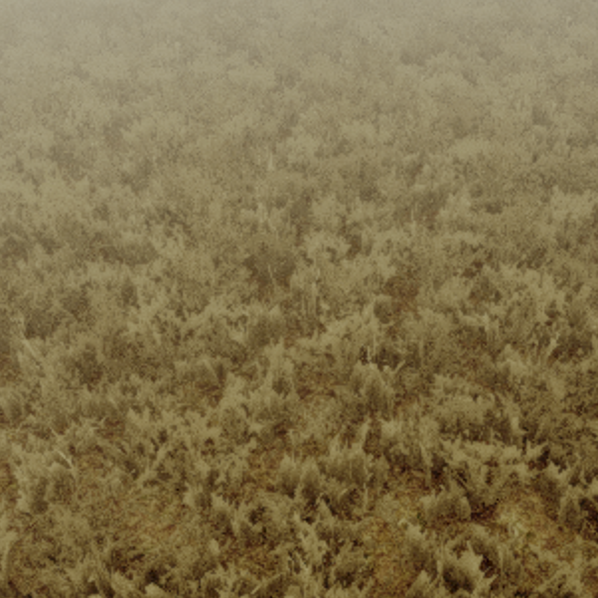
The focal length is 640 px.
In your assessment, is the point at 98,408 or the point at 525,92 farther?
the point at 525,92

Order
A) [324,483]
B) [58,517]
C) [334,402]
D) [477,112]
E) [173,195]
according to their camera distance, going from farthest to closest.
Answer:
[477,112] > [173,195] > [334,402] > [324,483] > [58,517]

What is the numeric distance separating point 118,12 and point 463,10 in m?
6.49

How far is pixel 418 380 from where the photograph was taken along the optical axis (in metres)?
4.80

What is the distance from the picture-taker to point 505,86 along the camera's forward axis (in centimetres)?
932

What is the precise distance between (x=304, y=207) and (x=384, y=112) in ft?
8.52

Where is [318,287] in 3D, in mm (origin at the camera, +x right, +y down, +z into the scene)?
(184, -99, 5156)

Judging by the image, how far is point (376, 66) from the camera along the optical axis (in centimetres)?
898

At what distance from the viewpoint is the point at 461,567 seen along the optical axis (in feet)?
11.0

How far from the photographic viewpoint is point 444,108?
7.74 meters

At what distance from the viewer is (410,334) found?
4703 millimetres

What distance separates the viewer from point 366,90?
27.2ft

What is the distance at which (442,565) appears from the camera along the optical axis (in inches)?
133

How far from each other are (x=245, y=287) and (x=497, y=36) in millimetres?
7441

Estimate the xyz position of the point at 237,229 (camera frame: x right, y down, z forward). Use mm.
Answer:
(-525, -630, 5819)

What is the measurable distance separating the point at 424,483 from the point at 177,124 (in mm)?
5145

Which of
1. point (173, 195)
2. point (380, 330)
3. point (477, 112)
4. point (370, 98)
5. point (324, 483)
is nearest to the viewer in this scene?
point (324, 483)

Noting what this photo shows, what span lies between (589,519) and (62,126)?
6866 mm

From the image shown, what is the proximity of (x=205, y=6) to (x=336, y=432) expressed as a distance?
1036 centimetres

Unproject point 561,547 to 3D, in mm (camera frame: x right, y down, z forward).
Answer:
(1568, 1475, 3644)

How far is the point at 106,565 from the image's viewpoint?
143 inches

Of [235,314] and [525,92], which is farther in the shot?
[525,92]

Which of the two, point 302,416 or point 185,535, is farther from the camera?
point 302,416
